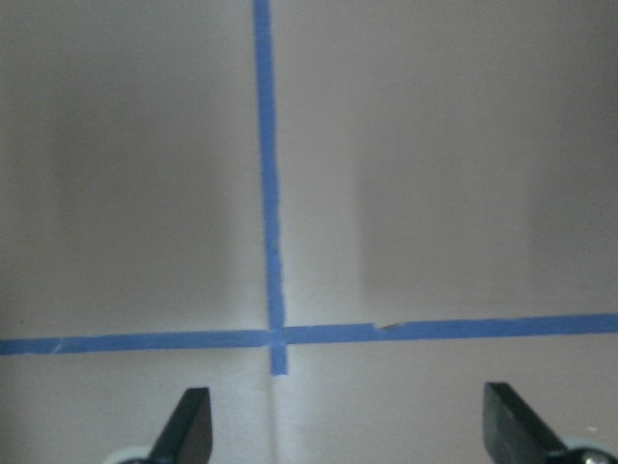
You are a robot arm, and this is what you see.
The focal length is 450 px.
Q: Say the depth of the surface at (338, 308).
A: approximately 24.9 cm
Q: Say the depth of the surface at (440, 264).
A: approximately 23.9 cm
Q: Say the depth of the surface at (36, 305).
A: approximately 27.8 cm
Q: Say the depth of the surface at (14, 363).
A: approximately 28.2 cm
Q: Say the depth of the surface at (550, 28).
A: approximately 22.5 cm
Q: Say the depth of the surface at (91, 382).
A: approximately 27.4 cm
